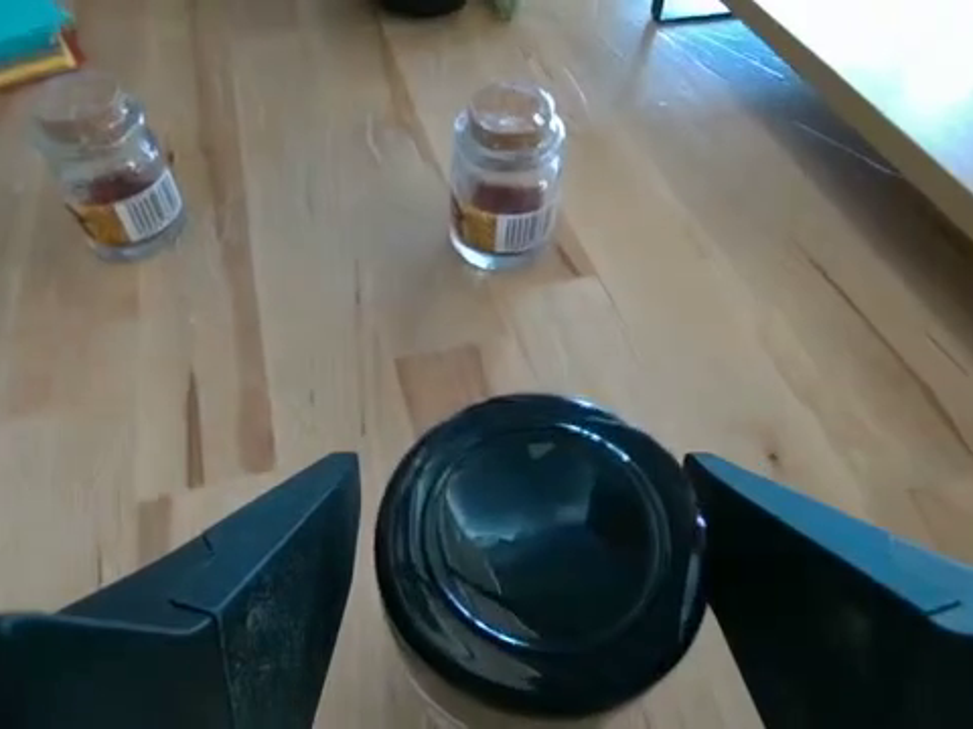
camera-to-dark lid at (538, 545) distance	85 mm.
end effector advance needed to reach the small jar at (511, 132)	139 mm.
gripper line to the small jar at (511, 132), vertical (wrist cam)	Up by 52 mm.
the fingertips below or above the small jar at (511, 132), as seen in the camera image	Below.
